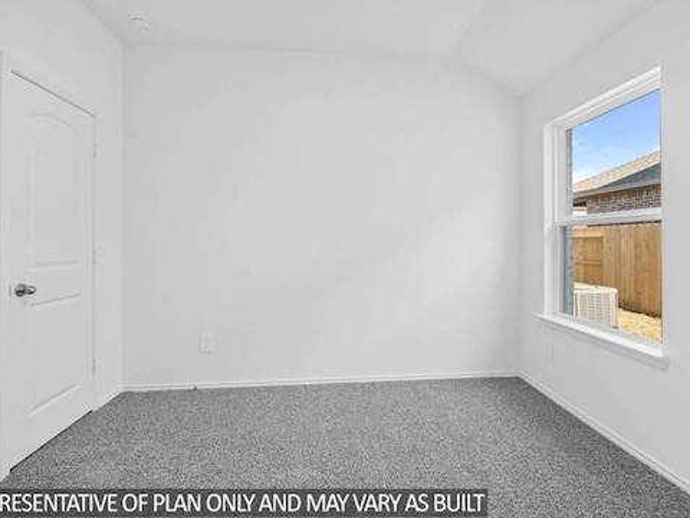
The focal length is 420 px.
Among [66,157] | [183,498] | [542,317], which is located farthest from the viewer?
[542,317]

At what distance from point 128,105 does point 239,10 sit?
1.09 meters

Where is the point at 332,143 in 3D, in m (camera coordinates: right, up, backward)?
(-0.09, 0.89, -3.23)

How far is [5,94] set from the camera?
1.95 metres

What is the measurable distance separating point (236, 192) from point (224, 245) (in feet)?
1.34

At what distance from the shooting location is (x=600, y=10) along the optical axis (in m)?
2.17

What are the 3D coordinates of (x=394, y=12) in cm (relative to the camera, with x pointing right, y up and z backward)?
(33, 160, -271)

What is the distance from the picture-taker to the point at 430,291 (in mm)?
3319

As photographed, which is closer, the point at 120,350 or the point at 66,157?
the point at 66,157

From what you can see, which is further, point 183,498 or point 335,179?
point 335,179

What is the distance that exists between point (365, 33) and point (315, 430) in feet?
8.67

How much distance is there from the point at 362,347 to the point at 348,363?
17 centimetres

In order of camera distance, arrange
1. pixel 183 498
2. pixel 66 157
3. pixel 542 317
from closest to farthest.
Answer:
pixel 183 498
pixel 66 157
pixel 542 317

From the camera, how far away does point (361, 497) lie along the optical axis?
69.9 inches

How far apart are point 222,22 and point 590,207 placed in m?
2.73

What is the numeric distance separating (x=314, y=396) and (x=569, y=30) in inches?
111

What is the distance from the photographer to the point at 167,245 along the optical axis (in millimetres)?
3134

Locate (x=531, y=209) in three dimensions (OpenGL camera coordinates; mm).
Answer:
(1445, 384, -3199)

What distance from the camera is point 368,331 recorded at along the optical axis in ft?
10.8

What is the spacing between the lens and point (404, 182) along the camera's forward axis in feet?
10.8

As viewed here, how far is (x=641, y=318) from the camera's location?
7.22 ft

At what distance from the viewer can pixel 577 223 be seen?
2.79 meters

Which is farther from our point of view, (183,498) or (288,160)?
(288,160)
